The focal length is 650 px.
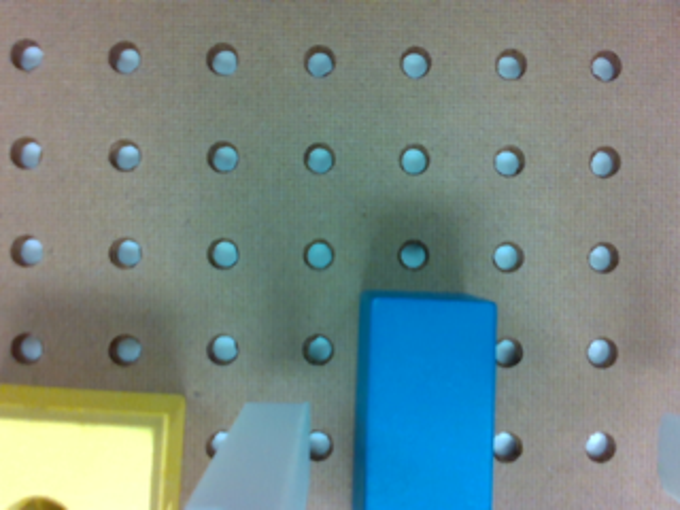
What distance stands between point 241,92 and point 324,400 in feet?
0.271

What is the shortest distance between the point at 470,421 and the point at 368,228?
0.183 feet

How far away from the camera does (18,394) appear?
0.158m

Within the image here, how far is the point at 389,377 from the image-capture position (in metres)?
0.139

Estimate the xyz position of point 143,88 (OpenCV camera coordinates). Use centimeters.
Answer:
(-5.1, -4.2, 16.8)

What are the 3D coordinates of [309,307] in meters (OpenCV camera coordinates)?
(-0.008, 0.014, 0.169)

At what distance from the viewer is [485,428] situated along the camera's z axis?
0.139m

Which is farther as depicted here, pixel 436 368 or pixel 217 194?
pixel 217 194

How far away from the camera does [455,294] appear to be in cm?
16.5

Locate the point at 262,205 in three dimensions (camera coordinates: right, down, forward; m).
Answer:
(-0.020, -0.013, 0.169)

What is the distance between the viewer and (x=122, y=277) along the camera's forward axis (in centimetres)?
16.8

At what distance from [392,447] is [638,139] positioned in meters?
0.103

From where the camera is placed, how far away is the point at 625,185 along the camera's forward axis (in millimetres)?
171

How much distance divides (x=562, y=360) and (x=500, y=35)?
0.282 feet

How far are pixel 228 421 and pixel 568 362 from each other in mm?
90

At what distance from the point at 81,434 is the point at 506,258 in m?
0.111

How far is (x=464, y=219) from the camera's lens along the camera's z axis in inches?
6.70

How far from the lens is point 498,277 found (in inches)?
6.71

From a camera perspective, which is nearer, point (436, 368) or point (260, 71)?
point (436, 368)

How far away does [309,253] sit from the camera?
171mm

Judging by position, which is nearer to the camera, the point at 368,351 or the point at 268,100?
the point at 368,351
